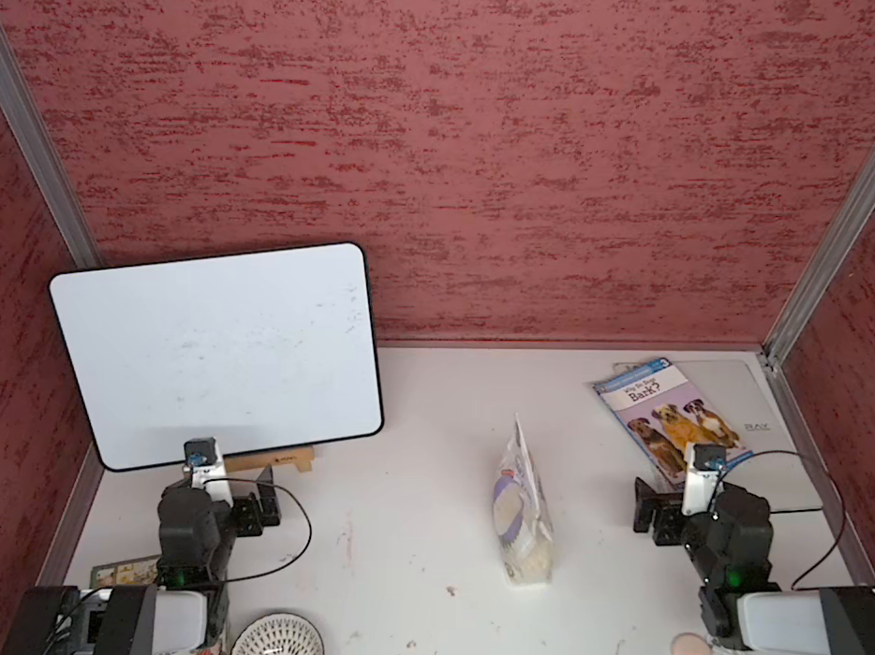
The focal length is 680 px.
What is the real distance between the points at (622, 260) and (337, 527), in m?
0.634
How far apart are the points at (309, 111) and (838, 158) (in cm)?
76.4
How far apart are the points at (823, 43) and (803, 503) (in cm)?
63.7
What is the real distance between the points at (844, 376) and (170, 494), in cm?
102.6
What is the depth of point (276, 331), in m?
0.954
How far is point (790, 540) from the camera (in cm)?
100.2
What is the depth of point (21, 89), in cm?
89.1
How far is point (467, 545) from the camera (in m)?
0.974
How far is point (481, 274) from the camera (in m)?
1.152
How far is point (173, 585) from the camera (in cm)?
74.1
